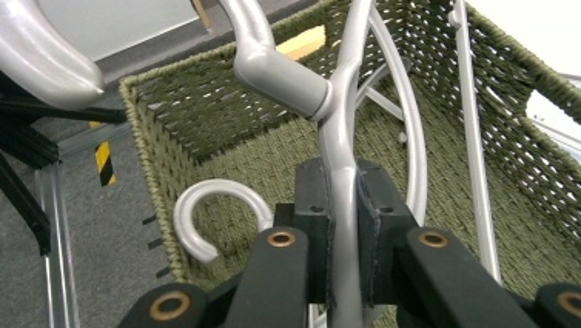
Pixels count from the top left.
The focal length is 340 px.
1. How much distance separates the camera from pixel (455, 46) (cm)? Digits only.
27.0
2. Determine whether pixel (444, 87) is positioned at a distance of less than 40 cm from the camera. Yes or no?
yes
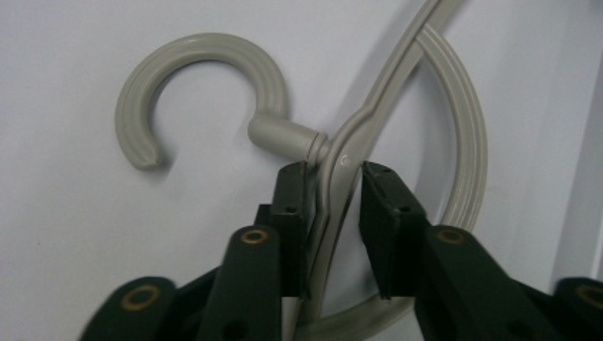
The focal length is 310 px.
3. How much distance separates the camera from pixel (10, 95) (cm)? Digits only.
12.3
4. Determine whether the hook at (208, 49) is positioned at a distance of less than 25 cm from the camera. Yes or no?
yes
